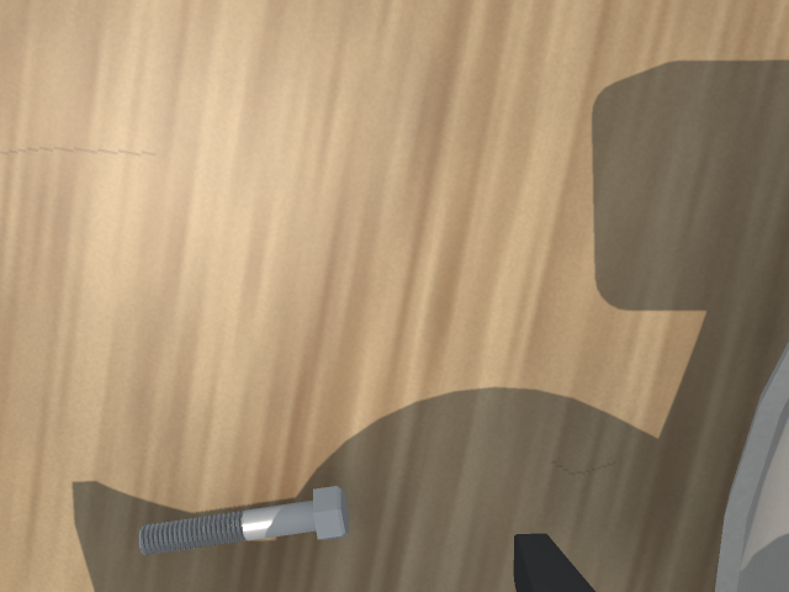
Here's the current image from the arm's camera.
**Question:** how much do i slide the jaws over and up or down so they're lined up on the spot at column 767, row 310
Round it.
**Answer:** 10 centimetres to the right; 3 centimetres up

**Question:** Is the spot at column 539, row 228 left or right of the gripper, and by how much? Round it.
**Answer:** 5 centimetres to the right

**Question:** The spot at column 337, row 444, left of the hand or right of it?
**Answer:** Right

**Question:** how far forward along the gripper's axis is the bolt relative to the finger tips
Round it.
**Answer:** 2 centimetres

